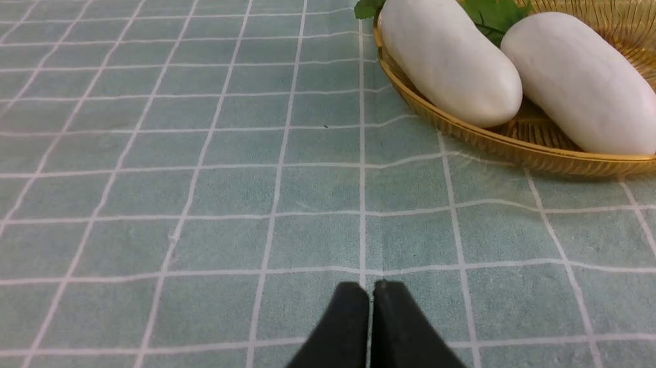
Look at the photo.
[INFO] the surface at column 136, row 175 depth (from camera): 34.1cm
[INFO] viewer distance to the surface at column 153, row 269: 28.6cm
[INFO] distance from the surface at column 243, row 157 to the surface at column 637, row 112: 21.7cm
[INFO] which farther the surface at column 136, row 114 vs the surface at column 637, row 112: the surface at column 136, row 114
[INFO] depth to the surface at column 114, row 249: 29.9cm
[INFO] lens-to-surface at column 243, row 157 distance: 34.7cm
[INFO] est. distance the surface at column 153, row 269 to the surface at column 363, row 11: 23.6cm
